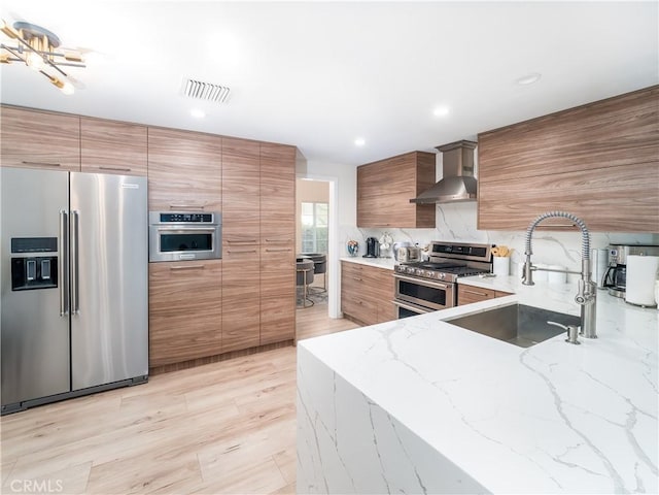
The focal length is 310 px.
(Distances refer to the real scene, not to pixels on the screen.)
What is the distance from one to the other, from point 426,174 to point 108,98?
3.23m

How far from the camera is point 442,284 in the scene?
3043 mm

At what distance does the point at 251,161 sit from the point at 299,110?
102 centimetres

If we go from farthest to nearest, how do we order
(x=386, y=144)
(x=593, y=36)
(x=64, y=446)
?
(x=386, y=144) > (x=64, y=446) > (x=593, y=36)

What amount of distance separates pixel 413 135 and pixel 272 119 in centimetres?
142

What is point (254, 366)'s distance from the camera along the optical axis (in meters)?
3.11

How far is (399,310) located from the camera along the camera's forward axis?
362 centimetres

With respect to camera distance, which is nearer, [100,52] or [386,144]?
[100,52]

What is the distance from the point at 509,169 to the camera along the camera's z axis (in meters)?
2.80

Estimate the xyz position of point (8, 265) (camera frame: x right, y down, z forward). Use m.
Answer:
(-2.32, 0.13, 2.27)

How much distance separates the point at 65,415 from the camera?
2289 mm

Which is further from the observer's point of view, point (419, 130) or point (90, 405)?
point (419, 130)

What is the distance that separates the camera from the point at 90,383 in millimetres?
2543

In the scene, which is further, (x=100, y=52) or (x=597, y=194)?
(x=597, y=194)

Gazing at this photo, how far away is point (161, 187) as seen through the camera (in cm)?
288

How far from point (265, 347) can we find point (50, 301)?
1.92 m

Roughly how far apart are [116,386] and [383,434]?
2.78m

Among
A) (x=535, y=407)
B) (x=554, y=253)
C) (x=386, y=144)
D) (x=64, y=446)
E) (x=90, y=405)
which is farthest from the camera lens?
(x=386, y=144)

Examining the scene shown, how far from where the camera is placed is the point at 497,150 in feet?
9.48

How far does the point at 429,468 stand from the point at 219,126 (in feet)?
9.66

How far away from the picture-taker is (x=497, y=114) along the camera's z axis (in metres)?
2.54

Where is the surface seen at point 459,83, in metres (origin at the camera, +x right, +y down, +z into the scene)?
(0.83, -1.05, 2.00)

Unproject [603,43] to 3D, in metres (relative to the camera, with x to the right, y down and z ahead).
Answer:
(1.36, -1.01, 1.55)
